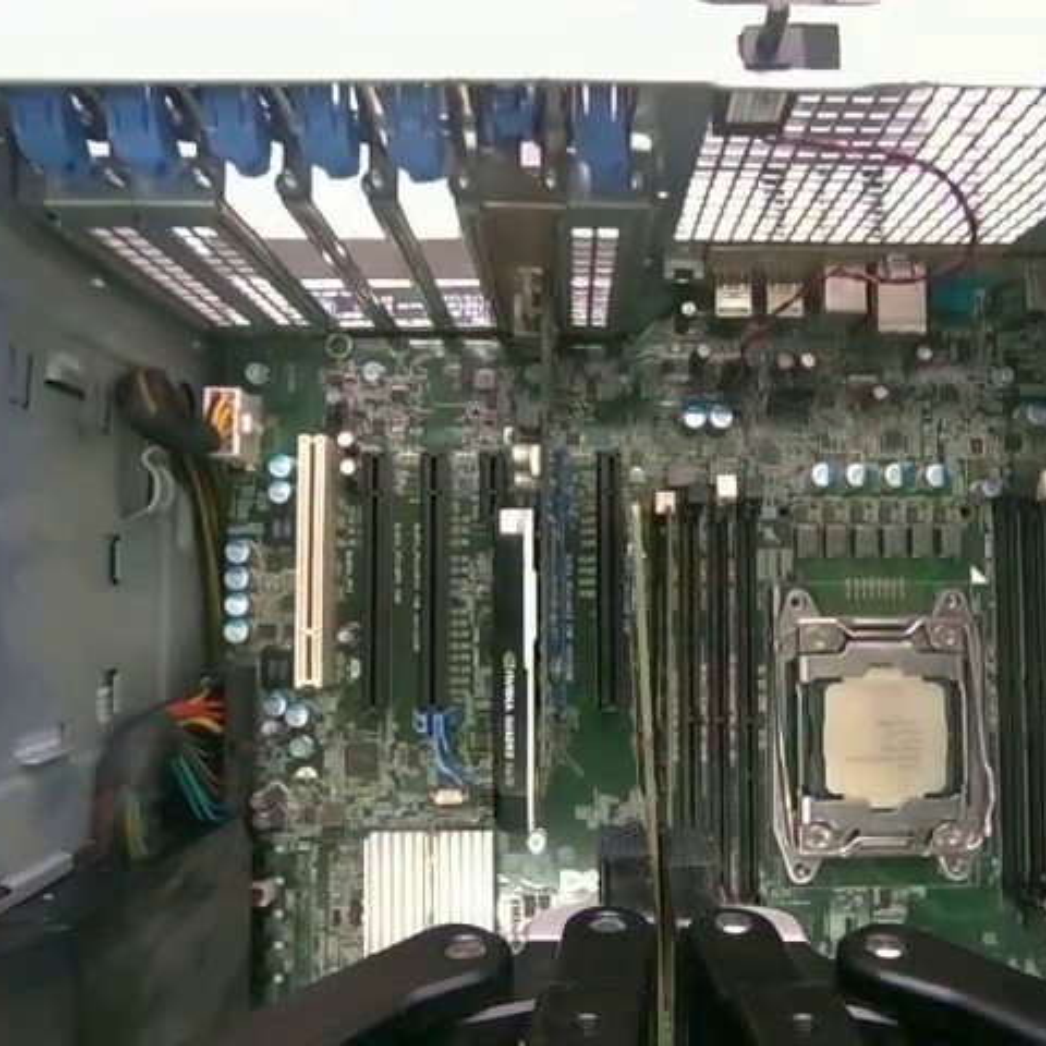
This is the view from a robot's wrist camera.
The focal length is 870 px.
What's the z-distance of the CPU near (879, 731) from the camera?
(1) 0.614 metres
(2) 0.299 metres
2

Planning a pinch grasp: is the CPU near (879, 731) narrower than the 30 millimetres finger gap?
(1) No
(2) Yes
1

